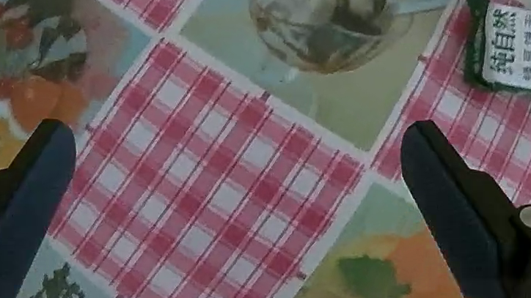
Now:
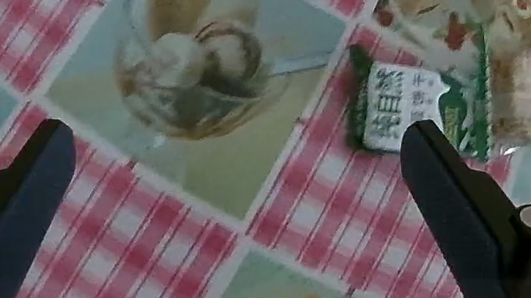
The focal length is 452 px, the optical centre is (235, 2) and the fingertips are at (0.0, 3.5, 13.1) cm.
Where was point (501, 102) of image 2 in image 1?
out of view
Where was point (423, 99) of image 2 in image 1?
out of view
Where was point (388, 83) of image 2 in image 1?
[503, 22]
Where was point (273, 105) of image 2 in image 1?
[398, 42]
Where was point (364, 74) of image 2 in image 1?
[481, 14]
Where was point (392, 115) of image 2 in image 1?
[507, 52]
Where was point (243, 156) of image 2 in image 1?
[371, 90]
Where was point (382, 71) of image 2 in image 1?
[498, 11]
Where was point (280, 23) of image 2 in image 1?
out of view
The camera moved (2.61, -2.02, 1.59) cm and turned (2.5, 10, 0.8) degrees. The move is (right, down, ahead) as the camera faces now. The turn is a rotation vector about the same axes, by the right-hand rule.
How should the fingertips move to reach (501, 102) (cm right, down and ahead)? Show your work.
Same point in image 1: out of view, so can't triangulate
Estimated depth ≈ 18.7 cm
Right of the camera ≈ 12.8 cm
Down from the camera ≈ 4.8 cm
From the fingertips = (right, down, depth) - fingertips = (12.8, 4.8, 18.7) - (0.0, 3.5, 13.1) = (12.8, 1.3, 5.6) cm
Between the fingers? no
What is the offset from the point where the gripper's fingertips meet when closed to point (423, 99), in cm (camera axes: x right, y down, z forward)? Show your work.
Same point in image 1: out of view, so can't triangulate
Estimated depth ≈ 19.7 cm
Right of the camera ≈ 8.9 cm
Down from the camera ≈ 4.6 cm
From the fingertips = (right, down, depth) - fingertips = (8.9, 4.6, 19.7) - (0.0, 3.5, 13.1) = (8.9, 1.1, 6.6) cm
Between the fingers? no
